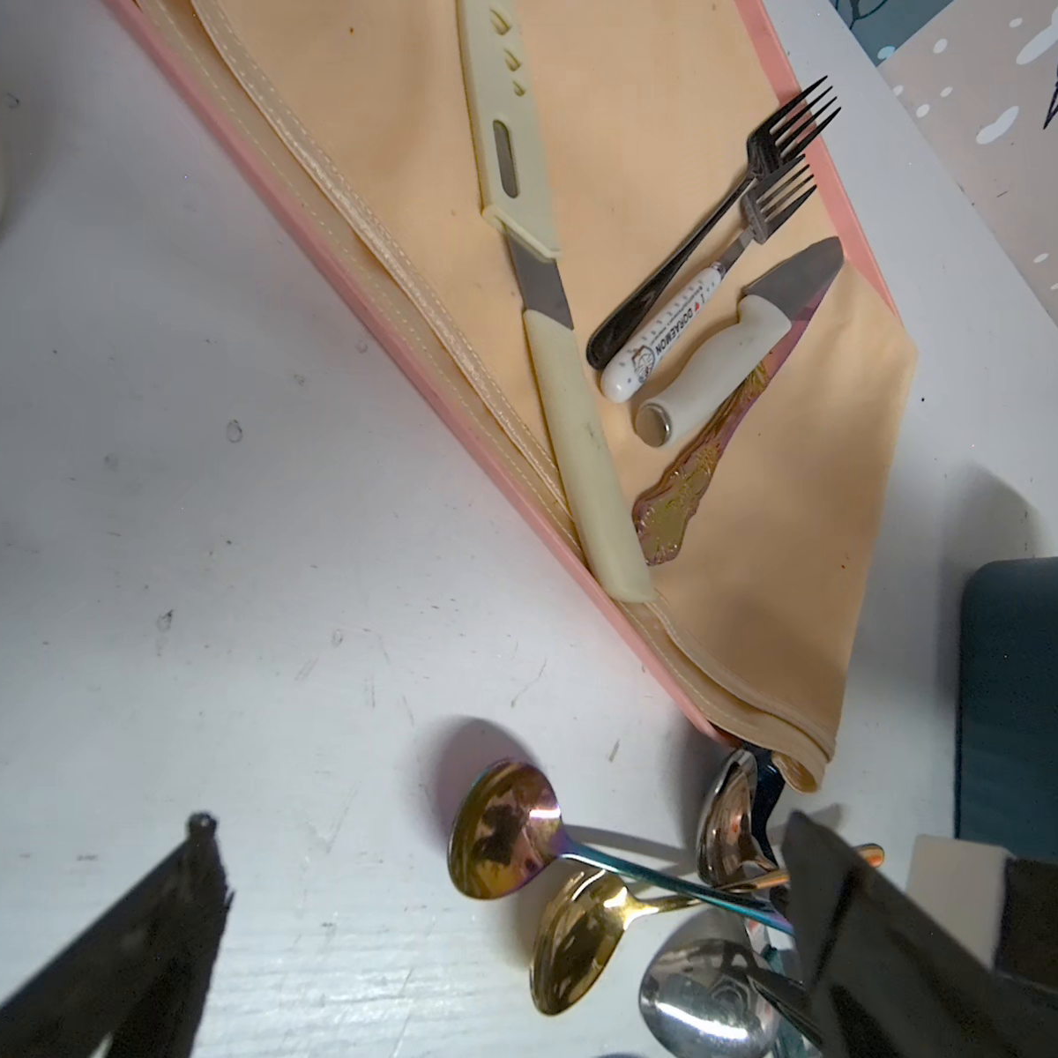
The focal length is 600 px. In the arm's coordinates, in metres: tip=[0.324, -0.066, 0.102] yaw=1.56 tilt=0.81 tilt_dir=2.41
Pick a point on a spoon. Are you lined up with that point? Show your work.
Spoon: pixel (512, 839)
Where the gripper would land if lowered straight down: (325, 738)
Offset right in the image ≈ 0.050 m
Offset up in the image ≈ -0.030 m
Image right, in the arm's axes = (cos(yaw), sin(yaw)) = (cos(1.56), sin(1.56)) = (0.011, 1.000)
Image up, in the arm's axes = (-sin(yaw), cos(yaw)) = (-1.000, 0.011)
Move = offset right · image right + offset up · image up = 0.050 · (0.011, 1.000) + (-0.030) · (-1.000, 0.011) = (0.031, 0.050) m
New position = tip + move = (0.324, -0.066) + (0.031, 0.050) = (0.355, -0.016) m
Length of the move = √(0.031² + 0.050²) = 0.059 m
Lined up (within 0.02 m)? 0.059 ≥ 0.02, so no
